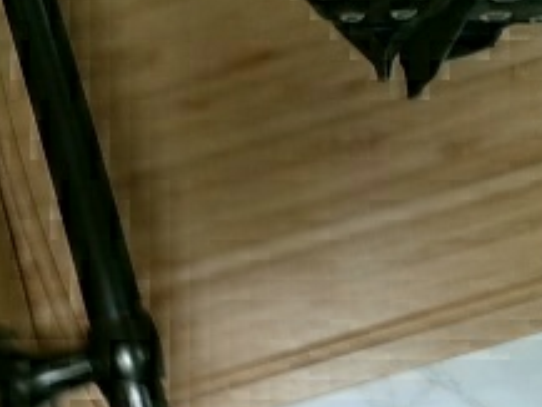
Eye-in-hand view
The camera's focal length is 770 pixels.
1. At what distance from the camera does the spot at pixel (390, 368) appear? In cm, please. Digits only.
37.1
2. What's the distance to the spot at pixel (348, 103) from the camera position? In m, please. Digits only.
0.388
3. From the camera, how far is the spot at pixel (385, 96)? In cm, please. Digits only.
38.8
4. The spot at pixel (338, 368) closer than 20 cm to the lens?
no
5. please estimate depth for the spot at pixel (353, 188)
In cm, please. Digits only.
38.2
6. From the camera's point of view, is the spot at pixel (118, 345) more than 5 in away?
yes
